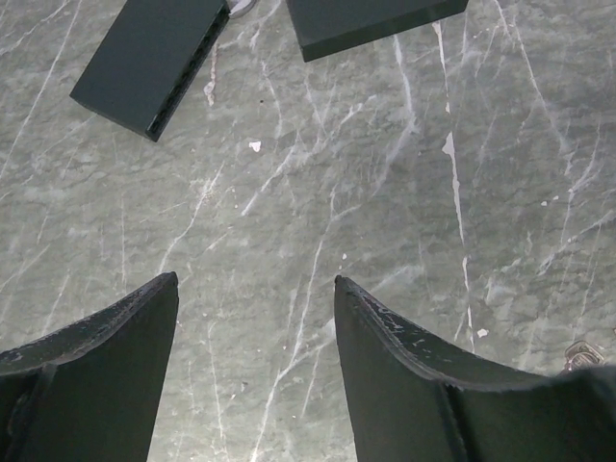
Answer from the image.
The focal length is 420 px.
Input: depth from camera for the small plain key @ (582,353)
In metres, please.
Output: 0.343m.
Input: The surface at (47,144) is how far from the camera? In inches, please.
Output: 16.6in.
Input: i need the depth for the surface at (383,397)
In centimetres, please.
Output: 8.6cm.
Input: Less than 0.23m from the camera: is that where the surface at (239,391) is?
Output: No.
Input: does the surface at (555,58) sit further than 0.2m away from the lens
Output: Yes.
